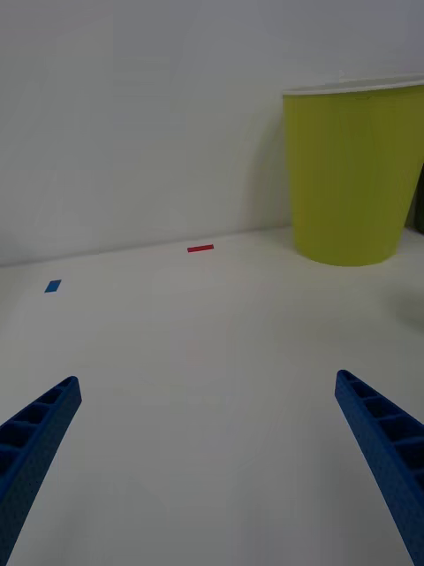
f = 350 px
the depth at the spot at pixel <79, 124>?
Roughly 52.2 cm.

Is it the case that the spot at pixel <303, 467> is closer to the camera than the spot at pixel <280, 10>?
Yes.

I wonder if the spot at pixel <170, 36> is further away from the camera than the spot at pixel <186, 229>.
No.

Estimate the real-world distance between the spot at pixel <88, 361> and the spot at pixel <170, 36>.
Roughly 44.4 cm.

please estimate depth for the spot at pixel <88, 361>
Roughly 37.9 cm.

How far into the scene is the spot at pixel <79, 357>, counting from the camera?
Roughly 38.5 cm.

